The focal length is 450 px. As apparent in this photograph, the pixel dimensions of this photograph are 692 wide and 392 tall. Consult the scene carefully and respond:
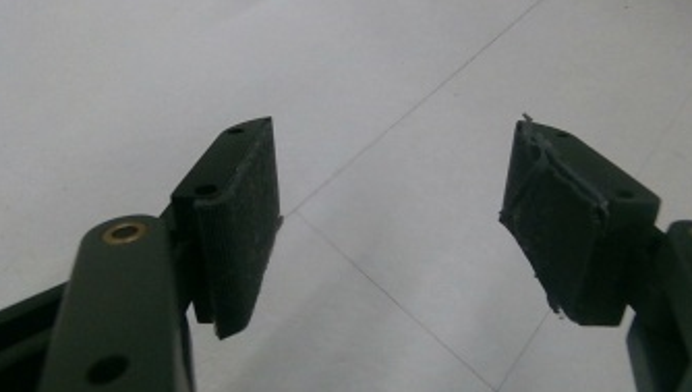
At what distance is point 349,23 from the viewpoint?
0.22 meters

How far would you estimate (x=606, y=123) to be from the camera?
0.20 meters

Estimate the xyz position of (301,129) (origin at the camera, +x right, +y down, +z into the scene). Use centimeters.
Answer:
(-1.8, -2.7, 18.7)

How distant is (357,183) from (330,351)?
6.4 cm

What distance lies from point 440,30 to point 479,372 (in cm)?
16.3

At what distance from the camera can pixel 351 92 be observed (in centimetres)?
20.0

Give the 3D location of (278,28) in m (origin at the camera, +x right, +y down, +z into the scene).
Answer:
(-0.032, -0.080, 0.216)

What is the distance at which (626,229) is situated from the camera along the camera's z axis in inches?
3.00

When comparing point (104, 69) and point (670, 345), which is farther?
point (104, 69)

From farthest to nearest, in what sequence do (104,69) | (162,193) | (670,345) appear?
(104,69), (162,193), (670,345)

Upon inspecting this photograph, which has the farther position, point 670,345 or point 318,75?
point 318,75

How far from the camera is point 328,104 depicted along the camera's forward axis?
0.20 m

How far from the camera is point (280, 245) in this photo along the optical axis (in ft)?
0.53

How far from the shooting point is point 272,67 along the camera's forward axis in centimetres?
20.3

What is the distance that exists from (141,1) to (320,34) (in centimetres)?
8.6

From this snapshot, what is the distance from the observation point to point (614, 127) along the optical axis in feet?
0.67

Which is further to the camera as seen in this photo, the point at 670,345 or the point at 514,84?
the point at 514,84

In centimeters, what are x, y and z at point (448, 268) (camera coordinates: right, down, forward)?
(3.7, 2.6, 16.2)

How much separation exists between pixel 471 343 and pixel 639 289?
8.0cm

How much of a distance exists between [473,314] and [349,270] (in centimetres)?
4.6

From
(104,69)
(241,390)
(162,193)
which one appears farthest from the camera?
(104,69)

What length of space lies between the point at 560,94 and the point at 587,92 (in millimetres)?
15

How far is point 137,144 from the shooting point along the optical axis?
17.7 centimetres
